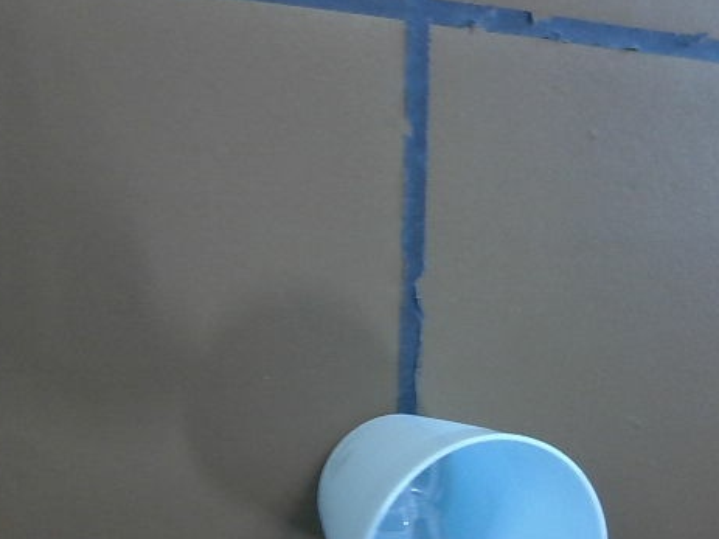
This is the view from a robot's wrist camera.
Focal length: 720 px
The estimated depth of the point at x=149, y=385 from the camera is 24.6 cm.
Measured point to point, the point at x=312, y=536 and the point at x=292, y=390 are 5.5 cm apart.
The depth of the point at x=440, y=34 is 27.6 cm.
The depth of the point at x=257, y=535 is 25.6 cm.
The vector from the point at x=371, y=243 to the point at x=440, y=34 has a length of 8.3 cm.
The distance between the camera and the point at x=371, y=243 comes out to 26.9 cm.
